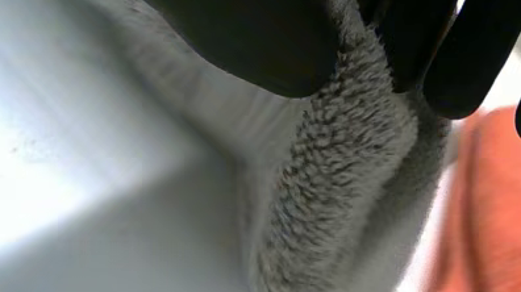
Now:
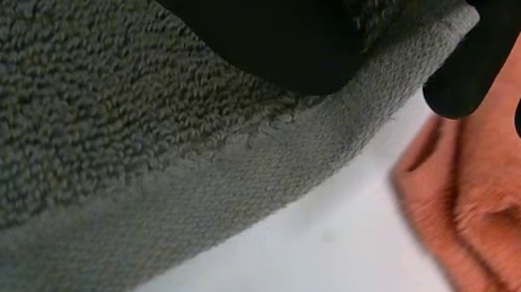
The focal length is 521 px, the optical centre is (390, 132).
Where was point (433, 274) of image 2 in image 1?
out of view
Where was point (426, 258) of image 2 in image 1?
out of view
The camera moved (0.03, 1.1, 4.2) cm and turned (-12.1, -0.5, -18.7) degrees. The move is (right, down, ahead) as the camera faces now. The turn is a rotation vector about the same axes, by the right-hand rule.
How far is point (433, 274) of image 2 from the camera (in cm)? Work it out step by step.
Same point in image 1: out of view, so can't triangulate
Depth ≈ 25.3 cm
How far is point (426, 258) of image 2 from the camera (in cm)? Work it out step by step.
Same point in image 1: out of view, so can't triangulate
Depth ≈ 25.1 cm
